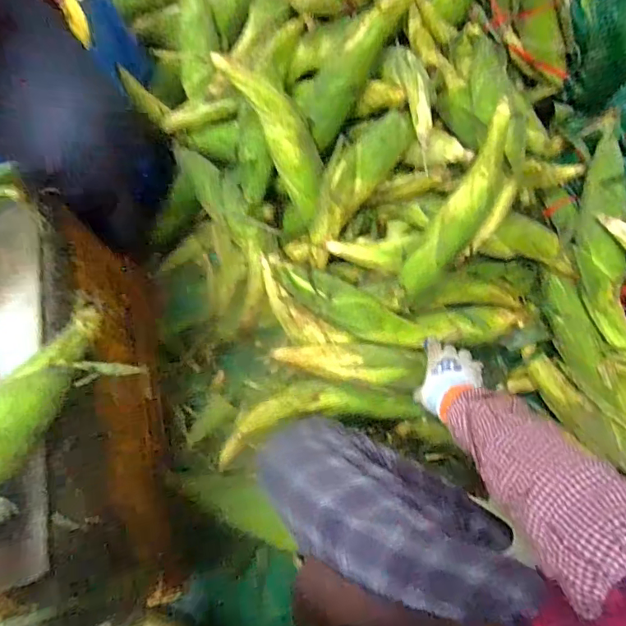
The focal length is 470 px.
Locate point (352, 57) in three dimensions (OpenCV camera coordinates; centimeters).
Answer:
(6.7, -42.4, 77.7)

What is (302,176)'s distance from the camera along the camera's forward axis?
812mm

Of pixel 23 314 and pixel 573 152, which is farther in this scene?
pixel 573 152

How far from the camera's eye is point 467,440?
0.557 metres

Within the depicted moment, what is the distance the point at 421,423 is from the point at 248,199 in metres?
0.496

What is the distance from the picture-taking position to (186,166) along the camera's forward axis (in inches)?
36.75

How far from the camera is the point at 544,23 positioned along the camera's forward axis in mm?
778

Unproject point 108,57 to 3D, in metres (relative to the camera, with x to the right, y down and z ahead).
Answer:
(-0.365, -0.462, 0.891)

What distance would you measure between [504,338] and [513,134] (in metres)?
0.353

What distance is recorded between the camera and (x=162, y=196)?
37.56 inches

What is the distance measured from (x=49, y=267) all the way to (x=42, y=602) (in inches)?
14.79

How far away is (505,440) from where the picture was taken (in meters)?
0.478

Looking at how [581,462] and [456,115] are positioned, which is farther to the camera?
[456,115]

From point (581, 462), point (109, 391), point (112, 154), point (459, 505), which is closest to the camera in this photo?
point (581, 462)

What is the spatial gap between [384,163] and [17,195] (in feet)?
1.748

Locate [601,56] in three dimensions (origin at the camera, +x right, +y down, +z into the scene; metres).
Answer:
(0.477, -0.424, 0.732)

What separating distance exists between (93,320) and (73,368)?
0.052 metres

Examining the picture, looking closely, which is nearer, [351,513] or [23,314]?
[351,513]

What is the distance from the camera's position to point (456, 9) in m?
0.822

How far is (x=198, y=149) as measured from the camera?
0.946 metres

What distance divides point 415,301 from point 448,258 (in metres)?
0.091

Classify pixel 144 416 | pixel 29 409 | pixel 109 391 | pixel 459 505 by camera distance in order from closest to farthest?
1. pixel 29 409
2. pixel 459 505
3. pixel 109 391
4. pixel 144 416

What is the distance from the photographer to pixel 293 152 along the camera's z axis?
801 millimetres
